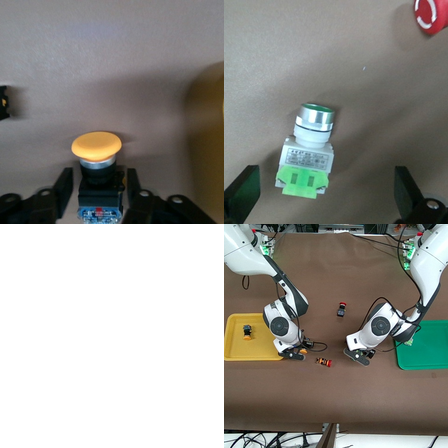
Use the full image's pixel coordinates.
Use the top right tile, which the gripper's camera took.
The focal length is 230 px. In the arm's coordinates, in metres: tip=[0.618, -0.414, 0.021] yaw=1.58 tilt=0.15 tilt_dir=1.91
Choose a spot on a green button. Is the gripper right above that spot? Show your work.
Green button: at (307, 156)
Where the gripper would land: (327, 171)
Error right in the picture ~ -0.014 m
Error up in the picture ~ 0.013 m
Picture right, in the arm's axes = (cos(yaw), sin(yaw)) = (cos(1.58), sin(1.58)) = (-0.009, 1.000)
Picture up, in the arm's axes = (-sin(yaw), cos(yaw)) = (-1.000, -0.009)
Move = error right * picture right + error up * picture up = -0.014 * (-0.009, 1.000) + 0.013 * (-1.000, -0.009) = (-0.013, -0.014) m
New position = tip + move = (0.618, -0.414) + (-0.013, -0.014) = (0.605, -0.428) m
Distance to move = sqrt((-0.013)**2 + (-0.014)**2) = 0.019 m
Lined up (within 0.02 m)? 0.019 < 0.02, so yes
